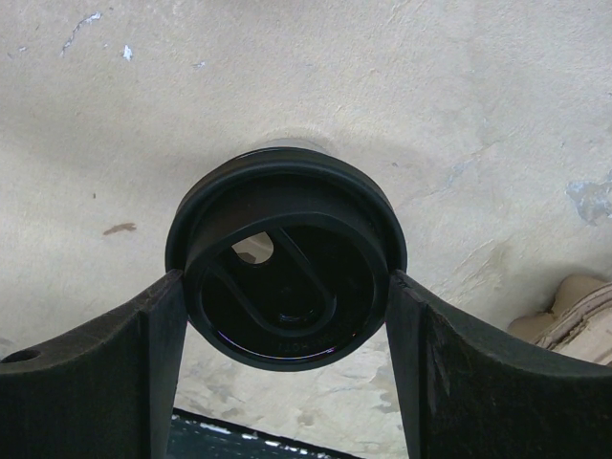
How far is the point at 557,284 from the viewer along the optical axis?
269 mm

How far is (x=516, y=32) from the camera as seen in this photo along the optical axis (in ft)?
0.69

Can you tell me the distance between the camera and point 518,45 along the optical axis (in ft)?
0.70

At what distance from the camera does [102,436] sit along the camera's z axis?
77 millimetres

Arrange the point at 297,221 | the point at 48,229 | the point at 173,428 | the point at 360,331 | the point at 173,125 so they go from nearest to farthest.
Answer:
1. the point at 297,221
2. the point at 360,331
3. the point at 173,125
4. the point at 48,229
5. the point at 173,428

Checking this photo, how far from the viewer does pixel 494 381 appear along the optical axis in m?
0.07

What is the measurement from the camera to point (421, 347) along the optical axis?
107 mm

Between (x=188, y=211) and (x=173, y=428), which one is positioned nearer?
(x=188, y=211)

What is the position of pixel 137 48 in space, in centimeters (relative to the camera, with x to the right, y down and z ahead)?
(-8.6, -9.2, 20.8)

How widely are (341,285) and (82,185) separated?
0.579 ft

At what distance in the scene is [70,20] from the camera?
0.20m

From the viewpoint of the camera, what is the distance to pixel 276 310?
0.15 meters

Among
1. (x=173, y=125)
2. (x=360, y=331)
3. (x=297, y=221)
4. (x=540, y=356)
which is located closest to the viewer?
(x=540, y=356)

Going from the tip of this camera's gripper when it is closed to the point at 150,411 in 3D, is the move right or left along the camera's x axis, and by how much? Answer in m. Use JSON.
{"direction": "left", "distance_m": 0.032}

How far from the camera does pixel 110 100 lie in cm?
21.8

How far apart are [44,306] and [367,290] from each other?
0.772 ft

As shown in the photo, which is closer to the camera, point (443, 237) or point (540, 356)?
point (540, 356)

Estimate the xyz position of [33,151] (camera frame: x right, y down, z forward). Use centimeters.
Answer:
(-15.3, -4.4, 22.7)

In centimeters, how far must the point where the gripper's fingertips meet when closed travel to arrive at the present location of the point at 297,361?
3.1

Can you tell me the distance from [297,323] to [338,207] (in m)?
0.05

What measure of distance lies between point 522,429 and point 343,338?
0.09 meters

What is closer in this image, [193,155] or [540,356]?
[540,356]

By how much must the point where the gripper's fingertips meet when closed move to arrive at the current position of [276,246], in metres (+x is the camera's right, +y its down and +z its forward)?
(-0.003, -0.012, -0.014)

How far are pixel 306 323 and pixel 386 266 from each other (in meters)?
0.04

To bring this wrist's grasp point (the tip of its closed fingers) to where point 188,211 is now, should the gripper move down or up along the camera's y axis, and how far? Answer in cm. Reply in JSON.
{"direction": "up", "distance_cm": 2.4}

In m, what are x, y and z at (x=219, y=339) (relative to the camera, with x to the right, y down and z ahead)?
(-0.031, 0.039, 0.146)

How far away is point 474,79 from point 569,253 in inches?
4.99
